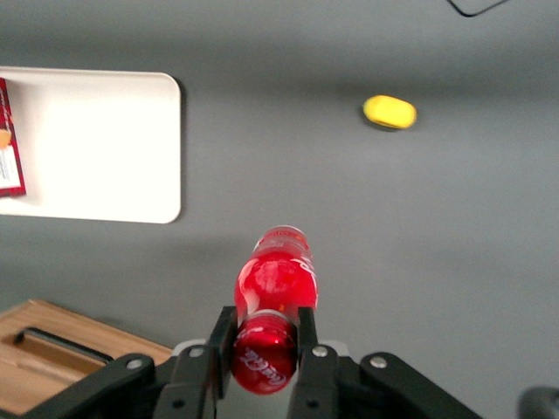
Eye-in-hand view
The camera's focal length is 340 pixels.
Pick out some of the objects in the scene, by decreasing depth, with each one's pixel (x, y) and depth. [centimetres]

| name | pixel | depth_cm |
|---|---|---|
| white tray | [93, 145] | 61.3 |
| red box | [11, 178] | 60.2 |
| yellow oval object | [386, 111] | 54.4 |
| wooden box | [33, 368] | 51.8 |

